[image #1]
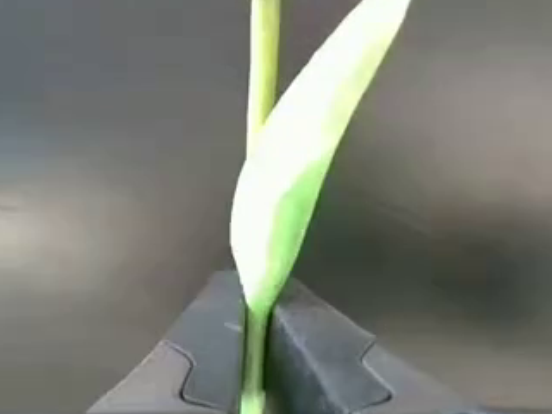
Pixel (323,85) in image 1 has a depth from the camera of 3.7in.
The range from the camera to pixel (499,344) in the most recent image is 6.2in.
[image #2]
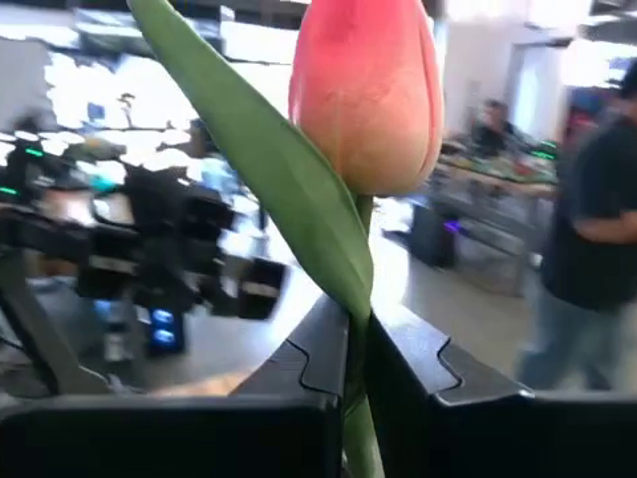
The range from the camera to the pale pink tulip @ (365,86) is 3.9in.
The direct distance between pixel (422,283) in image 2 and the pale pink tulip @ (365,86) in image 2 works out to 130.9in.
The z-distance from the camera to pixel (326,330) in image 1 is 3.2in.
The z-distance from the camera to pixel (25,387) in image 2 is 68.7in.
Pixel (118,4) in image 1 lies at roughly 6.7in from the camera.
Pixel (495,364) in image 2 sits 93.0in from the camera.
